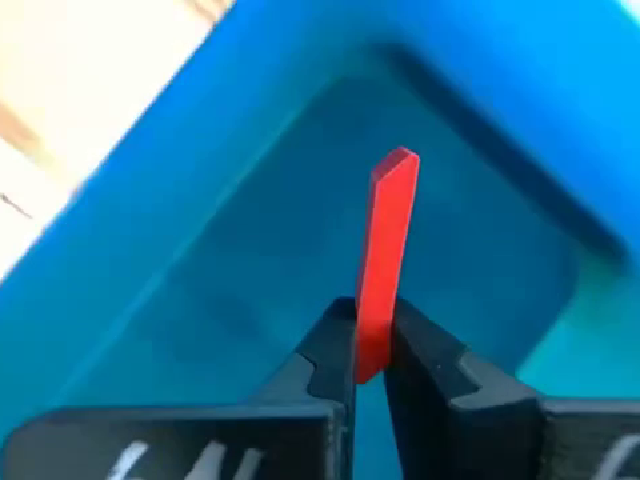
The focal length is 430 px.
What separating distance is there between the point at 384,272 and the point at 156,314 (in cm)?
7.7

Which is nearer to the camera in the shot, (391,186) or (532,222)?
(391,186)

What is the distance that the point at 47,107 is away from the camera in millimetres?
125

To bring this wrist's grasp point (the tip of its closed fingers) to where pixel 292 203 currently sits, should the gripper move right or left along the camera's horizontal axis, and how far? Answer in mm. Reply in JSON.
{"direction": "left", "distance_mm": 21}

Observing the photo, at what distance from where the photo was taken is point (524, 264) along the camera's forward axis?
140 millimetres

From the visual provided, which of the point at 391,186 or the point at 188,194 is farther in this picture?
the point at 188,194

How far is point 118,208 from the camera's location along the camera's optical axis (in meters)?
0.124

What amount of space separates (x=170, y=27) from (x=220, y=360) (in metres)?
0.100

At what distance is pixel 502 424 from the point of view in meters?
0.044

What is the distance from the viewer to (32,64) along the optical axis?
0.407 feet

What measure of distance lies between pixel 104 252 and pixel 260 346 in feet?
0.173

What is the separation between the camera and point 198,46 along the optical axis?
0.126 meters

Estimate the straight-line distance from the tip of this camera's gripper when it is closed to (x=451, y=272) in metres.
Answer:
0.042

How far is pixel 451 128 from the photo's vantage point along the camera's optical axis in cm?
13.5

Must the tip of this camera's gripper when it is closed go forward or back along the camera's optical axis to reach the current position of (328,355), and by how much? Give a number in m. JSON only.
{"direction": "back", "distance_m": 0.036}

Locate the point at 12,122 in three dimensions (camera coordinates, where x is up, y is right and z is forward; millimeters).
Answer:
(34, -88, 124)

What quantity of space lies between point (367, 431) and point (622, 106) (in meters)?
0.113

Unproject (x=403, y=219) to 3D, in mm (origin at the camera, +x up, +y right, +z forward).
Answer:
(4, 16, 82)

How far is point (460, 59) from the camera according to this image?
111 millimetres

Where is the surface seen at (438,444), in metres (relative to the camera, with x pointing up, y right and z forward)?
(-0.030, 0.017, 0.062)

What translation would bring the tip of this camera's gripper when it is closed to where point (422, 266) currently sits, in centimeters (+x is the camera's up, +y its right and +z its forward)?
(1.1, 1.9, 2.8)

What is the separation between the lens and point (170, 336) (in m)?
0.130

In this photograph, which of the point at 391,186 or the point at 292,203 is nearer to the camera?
the point at 391,186

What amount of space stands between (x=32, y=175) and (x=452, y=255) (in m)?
0.128
